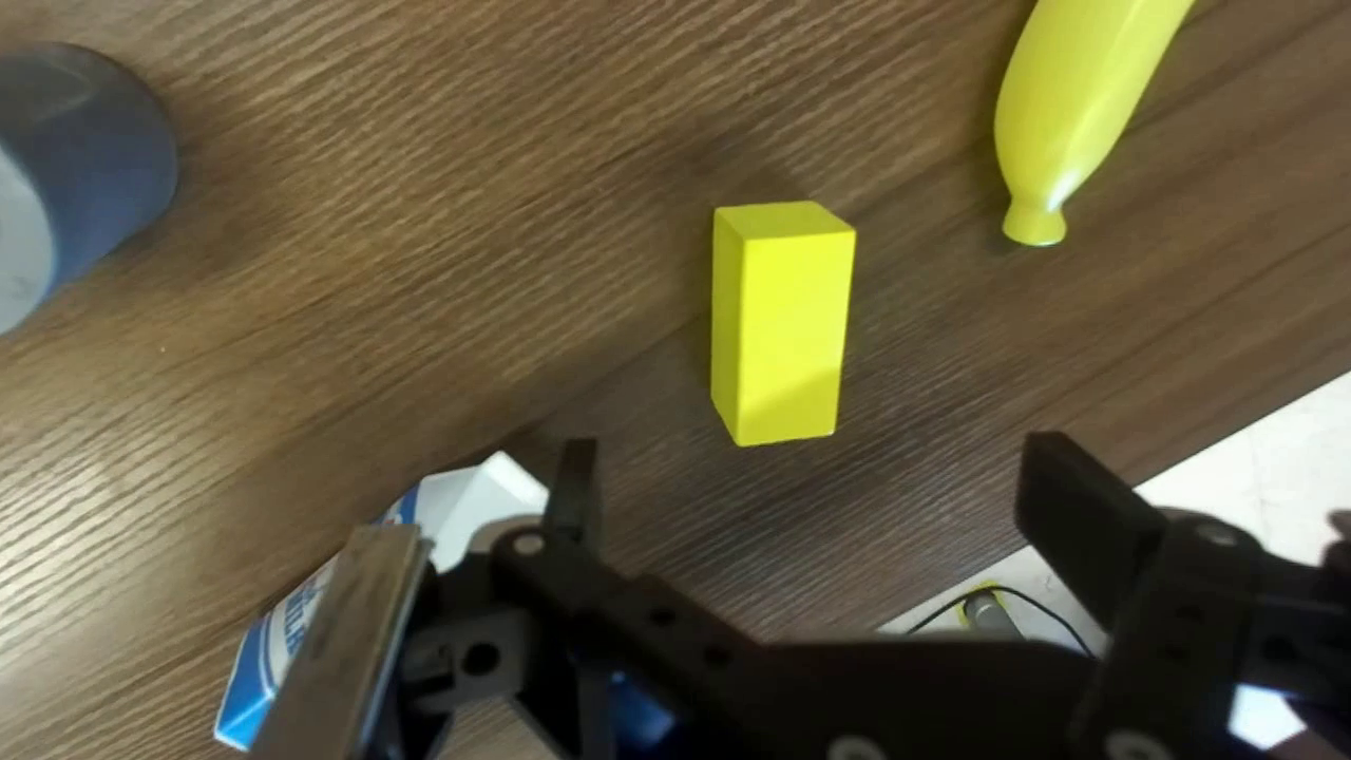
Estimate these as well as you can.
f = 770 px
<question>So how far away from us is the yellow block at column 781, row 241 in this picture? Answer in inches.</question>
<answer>Depth: 7.2 in.</answer>
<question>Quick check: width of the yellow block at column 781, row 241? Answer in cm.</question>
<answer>Approximately 3.6 cm.</answer>
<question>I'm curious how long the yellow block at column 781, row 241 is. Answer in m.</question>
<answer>Approximately 0.063 m.</answer>
